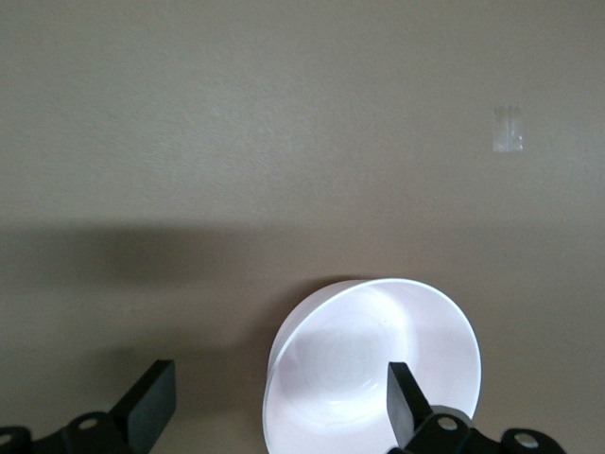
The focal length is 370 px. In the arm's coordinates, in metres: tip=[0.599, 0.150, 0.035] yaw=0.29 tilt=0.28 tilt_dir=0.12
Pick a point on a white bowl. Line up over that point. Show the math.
White bowl: pixel (337, 342)
Spot straight below the gripper: (275, 353)
Gap right in the picture ≈ 0.043 m
Gap up in the picture ≈ -0.013 m, after correcting for the viewing angle (in raw pixels, the point is above the landing spot)
Picture right, in the arm's axes = (cos(yaw), sin(yaw)) = (cos(0.29), sin(0.29)) = (0.958, 0.286)
Picture up, in the arm's axes = (-sin(yaw), cos(yaw)) = (-0.286, 0.958)
Move = gap right * picture right + gap up * picture up = 0.043 * (0.958, 0.286) + (-0.013) * (-0.286, 0.958) = (0.045, 0.000) m
New position = tip + move = (0.599, 0.150) + (0.045, 0.000) = (0.644, 0.150) m
Distance to move = sqrt(0.045^2 + 0.000^2) = 0.045 m
Already lined up (within 0.02 m)? 0.045 >= 0.02, so no
